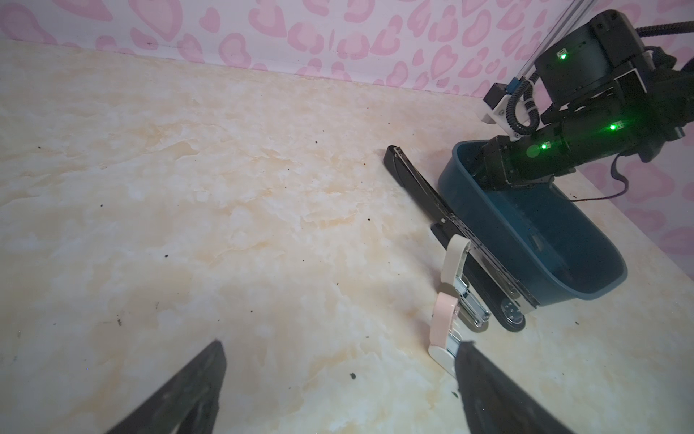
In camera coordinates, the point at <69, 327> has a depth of 7.5 inches.
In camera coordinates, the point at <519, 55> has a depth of 26.4 inches.
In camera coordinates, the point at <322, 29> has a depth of 19.3 inches.
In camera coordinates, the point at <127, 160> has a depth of 11.4 inches.
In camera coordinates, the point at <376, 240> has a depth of 12.4 inches.
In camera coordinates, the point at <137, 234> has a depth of 9.6 inches.
